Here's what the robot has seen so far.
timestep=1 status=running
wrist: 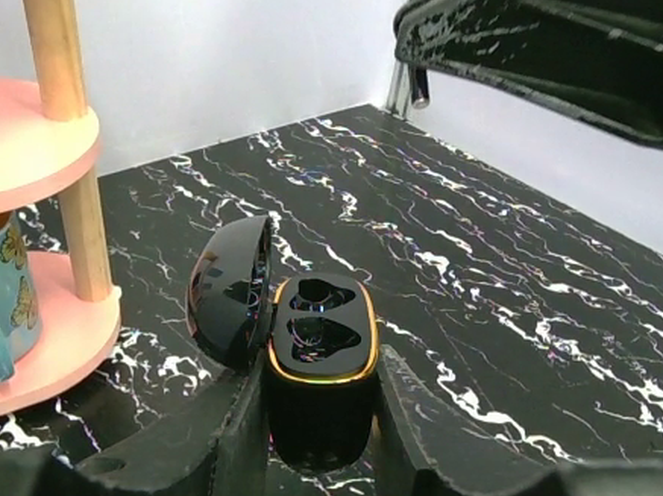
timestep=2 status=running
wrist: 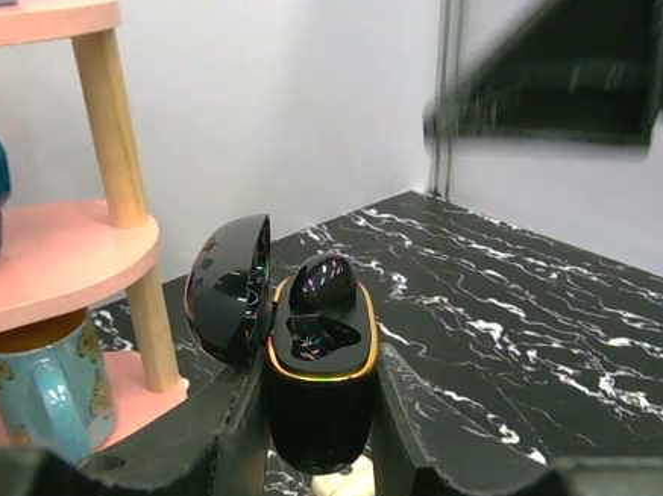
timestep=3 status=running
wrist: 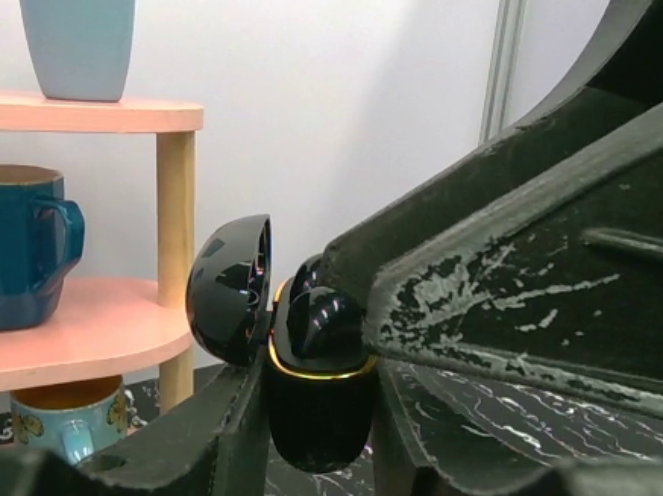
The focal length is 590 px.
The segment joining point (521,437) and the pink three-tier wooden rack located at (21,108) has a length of 62.3cm.
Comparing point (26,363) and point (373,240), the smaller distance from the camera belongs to point (373,240).
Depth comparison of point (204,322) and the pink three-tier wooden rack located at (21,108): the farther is the pink three-tier wooden rack located at (21,108).
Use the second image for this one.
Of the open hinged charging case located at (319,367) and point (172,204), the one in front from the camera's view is the open hinged charging case located at (319,367).
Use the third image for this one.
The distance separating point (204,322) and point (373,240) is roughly 4.2cm.
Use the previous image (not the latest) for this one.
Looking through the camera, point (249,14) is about 74.2cm away.
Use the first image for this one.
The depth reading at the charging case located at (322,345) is 12.5cm.
